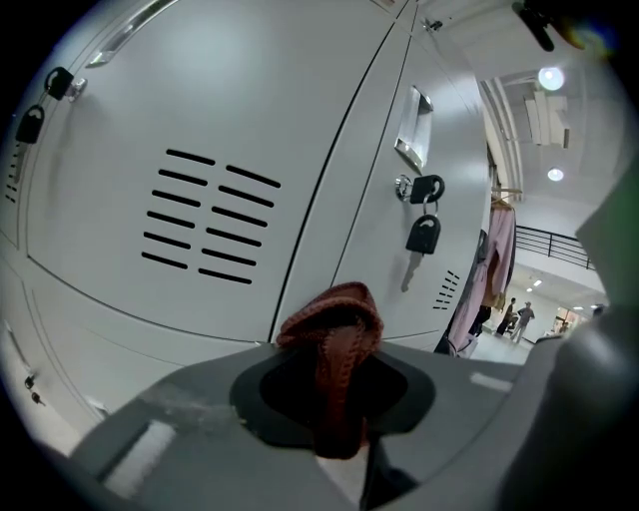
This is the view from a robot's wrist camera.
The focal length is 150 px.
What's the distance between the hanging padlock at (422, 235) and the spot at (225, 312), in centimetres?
13.5

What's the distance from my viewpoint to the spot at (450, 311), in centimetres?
22.6

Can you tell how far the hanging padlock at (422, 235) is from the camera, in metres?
0.088

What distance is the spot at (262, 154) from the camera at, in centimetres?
6.9

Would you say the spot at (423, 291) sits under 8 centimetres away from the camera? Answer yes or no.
No

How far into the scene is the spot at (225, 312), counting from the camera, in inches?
3.2

